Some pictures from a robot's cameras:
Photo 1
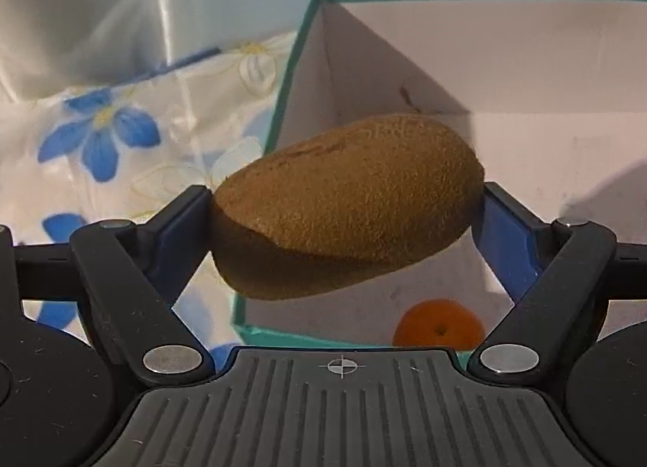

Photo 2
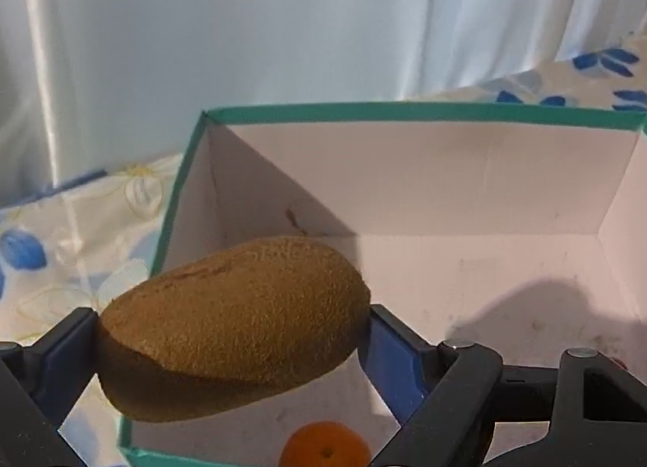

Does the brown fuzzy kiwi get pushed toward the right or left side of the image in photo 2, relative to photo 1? left
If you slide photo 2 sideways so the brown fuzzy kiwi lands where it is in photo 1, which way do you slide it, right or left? right
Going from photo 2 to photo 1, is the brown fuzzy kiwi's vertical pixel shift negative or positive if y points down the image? negative
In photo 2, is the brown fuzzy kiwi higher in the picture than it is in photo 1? no
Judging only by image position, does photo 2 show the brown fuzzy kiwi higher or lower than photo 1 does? lower
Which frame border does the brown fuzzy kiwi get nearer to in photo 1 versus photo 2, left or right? right
